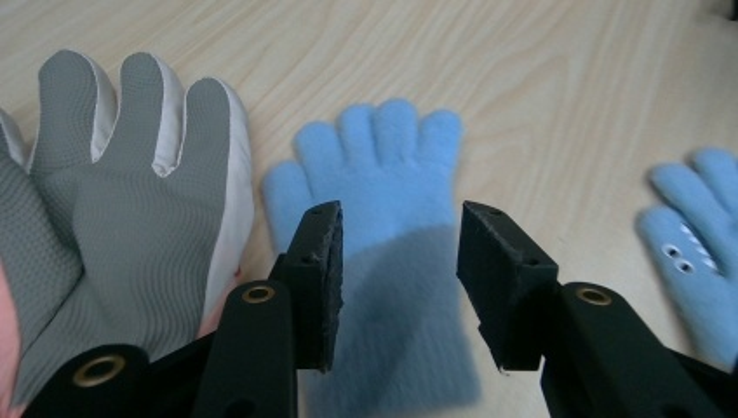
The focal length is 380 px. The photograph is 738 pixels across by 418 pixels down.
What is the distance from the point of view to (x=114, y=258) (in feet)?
0.38

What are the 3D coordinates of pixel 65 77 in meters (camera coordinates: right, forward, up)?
(-0.124, 0.152, 0.054)

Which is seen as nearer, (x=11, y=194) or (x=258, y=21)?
(x=11, y=194)

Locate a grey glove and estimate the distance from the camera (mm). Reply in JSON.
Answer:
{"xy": [131, 201], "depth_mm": 129}

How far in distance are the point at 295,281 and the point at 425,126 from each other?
0.12 meters

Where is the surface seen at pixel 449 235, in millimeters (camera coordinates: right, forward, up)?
(31, 147, -10)

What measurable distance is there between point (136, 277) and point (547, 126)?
0.606 feet

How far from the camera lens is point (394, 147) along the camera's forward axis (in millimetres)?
166

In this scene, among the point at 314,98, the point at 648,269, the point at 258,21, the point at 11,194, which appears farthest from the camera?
the point at 258,21

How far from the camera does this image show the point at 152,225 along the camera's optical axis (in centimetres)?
12.4

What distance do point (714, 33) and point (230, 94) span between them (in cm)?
27.3

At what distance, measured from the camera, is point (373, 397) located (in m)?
0.12

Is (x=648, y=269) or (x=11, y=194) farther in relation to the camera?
(x=648, y=269)

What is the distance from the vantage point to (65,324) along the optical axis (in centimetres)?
10.5

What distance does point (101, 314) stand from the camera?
109 mm

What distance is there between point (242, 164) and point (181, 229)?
0.116 feet

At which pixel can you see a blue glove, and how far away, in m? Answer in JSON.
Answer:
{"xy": [383, 201], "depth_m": 0.154}

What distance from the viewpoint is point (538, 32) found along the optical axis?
21.8 cm

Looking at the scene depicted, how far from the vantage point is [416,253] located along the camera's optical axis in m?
0.14
